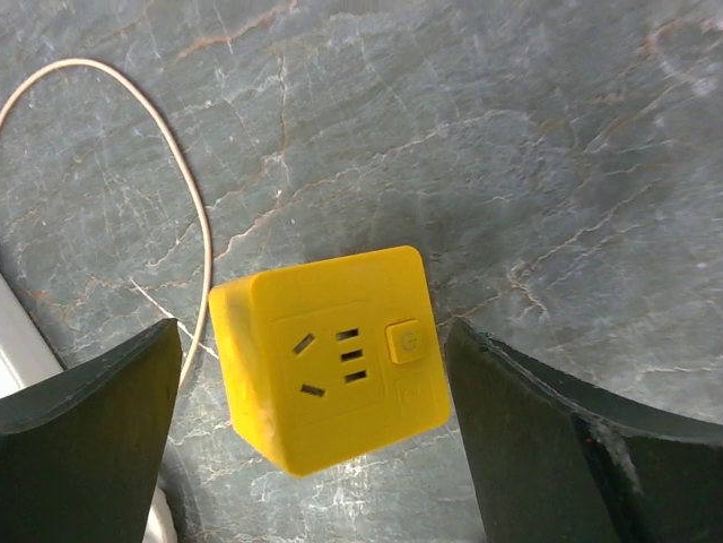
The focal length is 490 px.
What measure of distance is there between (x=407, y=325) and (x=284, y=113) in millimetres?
120

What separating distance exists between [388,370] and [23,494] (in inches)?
3.88

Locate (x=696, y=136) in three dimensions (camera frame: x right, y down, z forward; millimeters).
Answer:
(107, -44, 166)

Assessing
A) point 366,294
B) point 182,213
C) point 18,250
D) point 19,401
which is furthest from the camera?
point 18,250

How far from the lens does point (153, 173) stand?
244 millimetres

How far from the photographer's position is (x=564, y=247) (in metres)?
0.18

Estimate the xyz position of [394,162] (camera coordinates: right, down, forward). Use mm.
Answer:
(13, -44, 201)

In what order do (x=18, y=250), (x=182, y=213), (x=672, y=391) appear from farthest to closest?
(x=18, y=250) → (x=182, y=213) → (x=672, y=391)

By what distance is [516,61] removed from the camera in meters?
0.18

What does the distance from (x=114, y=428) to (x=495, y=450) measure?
0.08 m

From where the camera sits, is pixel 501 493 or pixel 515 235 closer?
pixel 501 493

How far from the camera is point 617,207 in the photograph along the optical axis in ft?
0.57

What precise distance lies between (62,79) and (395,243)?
0.711 ft

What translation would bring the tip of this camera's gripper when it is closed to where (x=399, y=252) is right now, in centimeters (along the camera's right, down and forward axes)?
(2.6, -2.3, 0.1)

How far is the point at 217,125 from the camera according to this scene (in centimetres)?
22.9

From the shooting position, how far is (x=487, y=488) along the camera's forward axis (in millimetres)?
118

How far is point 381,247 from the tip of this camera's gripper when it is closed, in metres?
0.07

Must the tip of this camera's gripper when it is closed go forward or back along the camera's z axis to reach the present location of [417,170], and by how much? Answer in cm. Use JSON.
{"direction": "forward", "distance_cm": 4.9}

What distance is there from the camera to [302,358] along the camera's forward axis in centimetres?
13.7

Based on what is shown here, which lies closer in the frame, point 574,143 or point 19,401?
point 19,401

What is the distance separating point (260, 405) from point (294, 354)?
20 millimetres

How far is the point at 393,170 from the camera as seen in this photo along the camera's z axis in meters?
0.20

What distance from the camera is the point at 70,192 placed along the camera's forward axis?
26.7 centimetres

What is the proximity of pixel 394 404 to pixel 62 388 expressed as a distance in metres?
0.09

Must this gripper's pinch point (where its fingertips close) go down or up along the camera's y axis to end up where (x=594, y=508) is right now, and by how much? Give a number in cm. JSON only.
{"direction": "down", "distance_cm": 1.7}

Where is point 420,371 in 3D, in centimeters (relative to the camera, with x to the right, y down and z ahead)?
(1.8, 3.0, 15.1)

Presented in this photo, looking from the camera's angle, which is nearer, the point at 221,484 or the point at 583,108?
the point at 583,108
